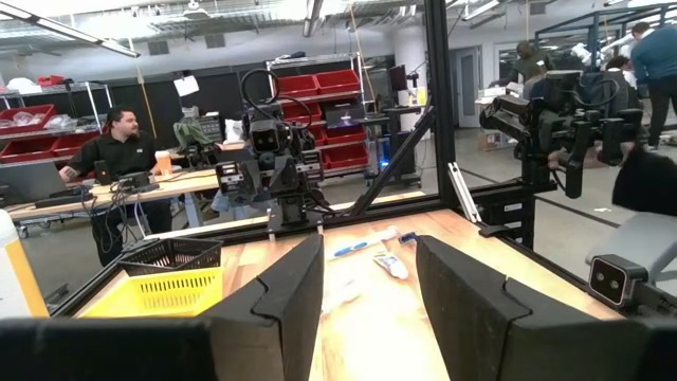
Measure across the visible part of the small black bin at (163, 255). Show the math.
Actual size ≈ 17.8 cm
Edge pixels: (119, 260), (220, 249)
Apparent size = √((220 − 119)² + (260 − 249)²) = 102 px
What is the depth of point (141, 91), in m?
4.303
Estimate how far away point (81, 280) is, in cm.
258.4
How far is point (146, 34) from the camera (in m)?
4.239
